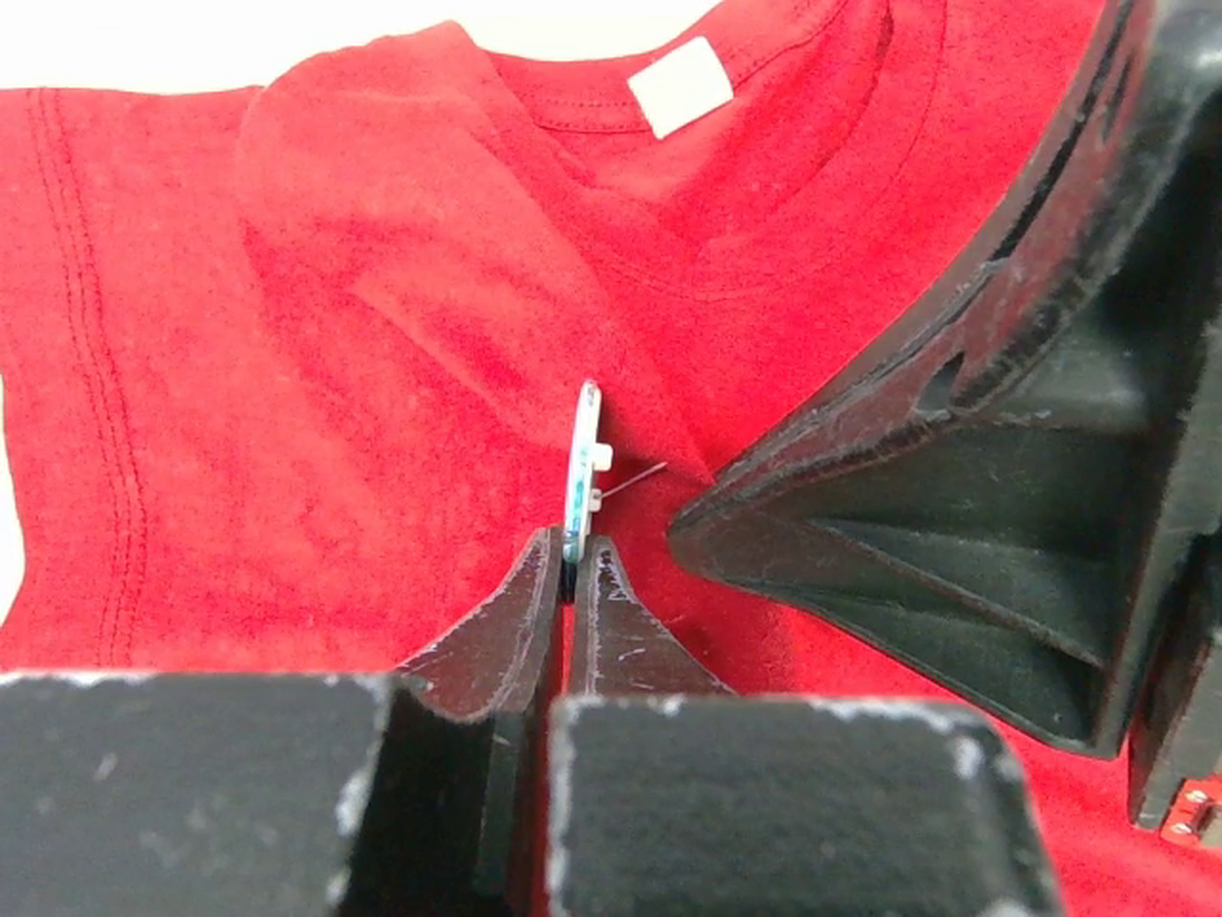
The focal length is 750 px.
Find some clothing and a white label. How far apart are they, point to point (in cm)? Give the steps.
Clothing: pixel (312, 306), depth: about 21.9 cm
White label: pixel (680, 86), depth: about 22.9 cm
Gap across the image: about 13.0 cm
Depth gap = 22.9 - 21.9 = 1.0 cm
Distance = sqrt(gap across the image^2 + depth gap^2) = sqrt(13.0^2 + 1.0^2) = 13.0 cm
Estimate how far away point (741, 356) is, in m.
0.228
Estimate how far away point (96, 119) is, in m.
0.216
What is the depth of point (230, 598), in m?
0.212
